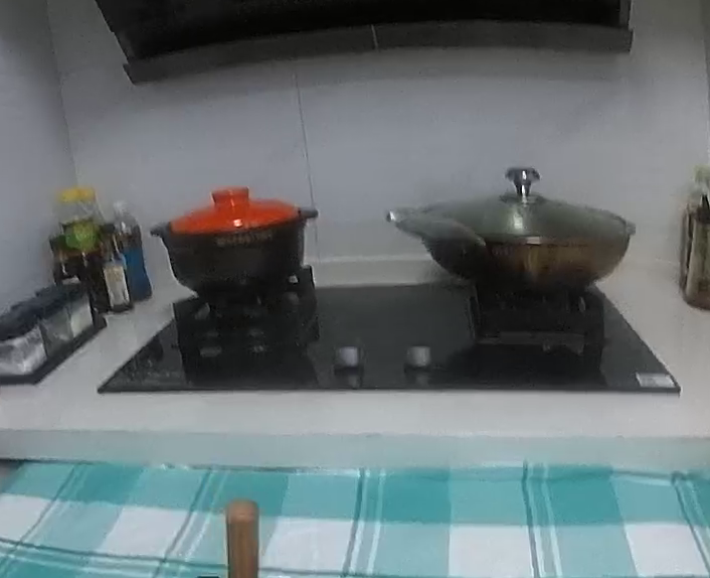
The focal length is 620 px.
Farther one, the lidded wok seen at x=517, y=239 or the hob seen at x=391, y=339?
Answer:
the hob
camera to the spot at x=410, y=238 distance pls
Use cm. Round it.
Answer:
approximately 116 cm
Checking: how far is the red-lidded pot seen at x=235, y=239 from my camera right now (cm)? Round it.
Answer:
approximately 83 cm
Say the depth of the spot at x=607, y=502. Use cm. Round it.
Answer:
approximately 56 cm
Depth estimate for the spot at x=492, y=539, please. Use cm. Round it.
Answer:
approximately 53 cm
